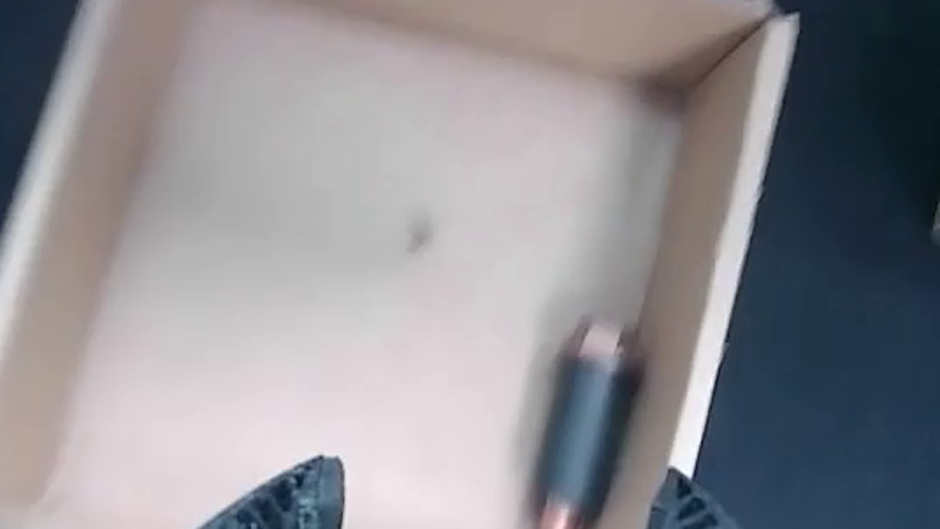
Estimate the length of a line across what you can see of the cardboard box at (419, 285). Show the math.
True size ≈ 14.7 cm
Opposite edges: (23, 177), (718, 368)
Size in the image = √((718 − 23)² + (368 − 177)²) = 721 px
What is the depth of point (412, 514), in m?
0.193
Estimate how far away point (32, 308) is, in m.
0.170
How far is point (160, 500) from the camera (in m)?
0.194
